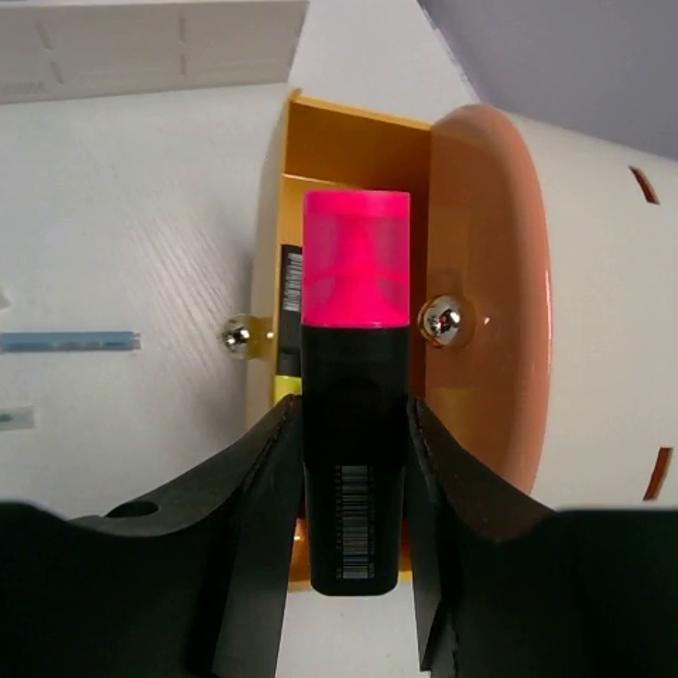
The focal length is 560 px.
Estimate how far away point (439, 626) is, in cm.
6.1
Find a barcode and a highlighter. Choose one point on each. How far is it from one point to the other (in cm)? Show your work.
Barcode: at (352, 479), depth ≈ 13.8 cm
Highlighter: at (355, 332), depth ≈ 13.3 cm
Offset across the image ≈ 3.6 cm
Depth offset = 13.8 - 13.3 = 0.5 cm
Straight-line distance = √(offset across the image² + depth offset²) = √(3.6² + 0.5²) = 3.6 cm
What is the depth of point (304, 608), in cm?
38.6
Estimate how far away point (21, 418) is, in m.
0.345
